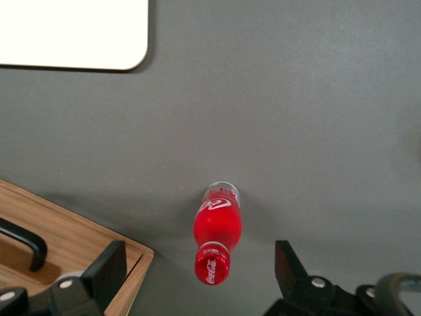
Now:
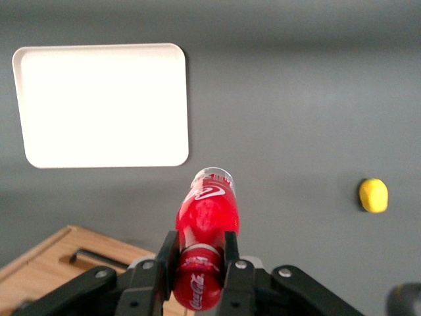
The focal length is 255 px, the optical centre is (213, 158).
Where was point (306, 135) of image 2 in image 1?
[351, 31]
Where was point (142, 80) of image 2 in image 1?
out of view
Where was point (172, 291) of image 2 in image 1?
on the gripper
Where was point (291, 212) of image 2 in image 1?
[315, 168]
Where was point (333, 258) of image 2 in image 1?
[378, 253]
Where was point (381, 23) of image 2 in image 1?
out of view
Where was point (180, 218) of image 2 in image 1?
moved
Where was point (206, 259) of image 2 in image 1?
moved
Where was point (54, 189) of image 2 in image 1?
out of view
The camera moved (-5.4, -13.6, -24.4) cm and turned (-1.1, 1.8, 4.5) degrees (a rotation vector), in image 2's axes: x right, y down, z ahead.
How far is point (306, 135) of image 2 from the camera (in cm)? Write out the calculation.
Match in image 1: (351, 31)
Lens distortion: small
Corrected for the turn = (351, 31) rotated by (1.1, -1.8, -4.5) degrees = (332, 17)
Shift in y = 17 - 135 = -118 px
Pixels from centre = 17 - 158 = -141 px
Depth = (focal length × move down - pixels from centre × move ahead) / shift = (255 × (-13.6) - (-141) × (-24.4)) / (-118) = (-3468 - 3440.4) / (-118) = -6908.4 / (-118) = 58.5 cm
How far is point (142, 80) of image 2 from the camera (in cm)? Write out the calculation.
Match in image 1: out of view, so can't triangulate
Depth ≈ 55.9 cm
